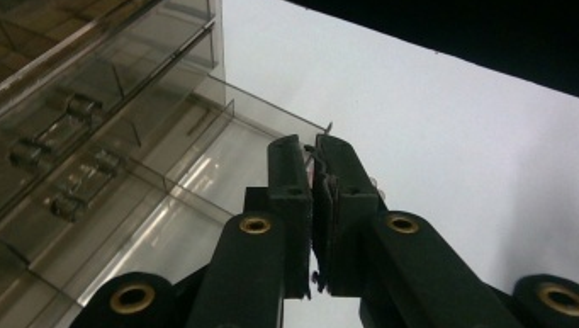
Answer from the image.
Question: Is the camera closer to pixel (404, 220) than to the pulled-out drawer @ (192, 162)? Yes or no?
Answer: yes

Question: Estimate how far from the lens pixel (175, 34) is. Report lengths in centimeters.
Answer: roughly 18.1 centimeters

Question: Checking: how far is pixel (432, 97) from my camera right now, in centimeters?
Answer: roughly 28.9 centimeters

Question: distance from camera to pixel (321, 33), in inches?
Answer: roughly 12.9 inches

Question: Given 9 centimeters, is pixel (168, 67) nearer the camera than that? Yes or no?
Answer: no

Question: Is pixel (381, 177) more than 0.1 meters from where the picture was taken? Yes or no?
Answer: yes

